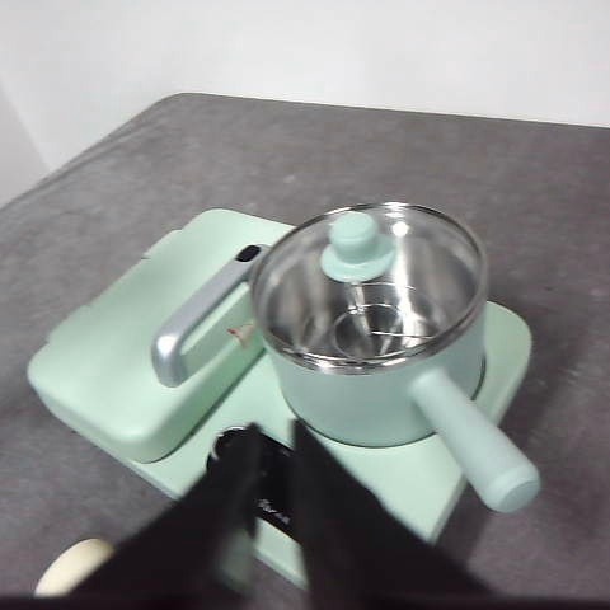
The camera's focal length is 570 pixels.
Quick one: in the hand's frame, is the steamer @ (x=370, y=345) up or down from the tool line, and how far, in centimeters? In the gripper's own frame, the vertical correction needed to align with the steamer @ (x=370, y=345) is 9.7 centimeters down.
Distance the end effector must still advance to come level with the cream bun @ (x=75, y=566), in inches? Roughly 7.8 inches ahead of the tips.
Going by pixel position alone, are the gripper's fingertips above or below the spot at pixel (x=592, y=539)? In the camera image, the gripper's fingertips are above the spot at pixel (x=592, y=539).
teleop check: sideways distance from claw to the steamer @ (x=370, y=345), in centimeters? It's 6.6 centimeters to the right.
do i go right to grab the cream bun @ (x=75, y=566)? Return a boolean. false
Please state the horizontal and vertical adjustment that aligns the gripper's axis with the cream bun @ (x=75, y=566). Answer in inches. You'd move 5.4 inches to the left and 9.4 inches down.
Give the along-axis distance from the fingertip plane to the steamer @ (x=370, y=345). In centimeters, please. 25.1 centimeters forward.
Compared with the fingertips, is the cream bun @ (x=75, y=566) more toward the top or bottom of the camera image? The cream bun @ (x=75, y=566) is closer to the bottom edge than the fingertips.
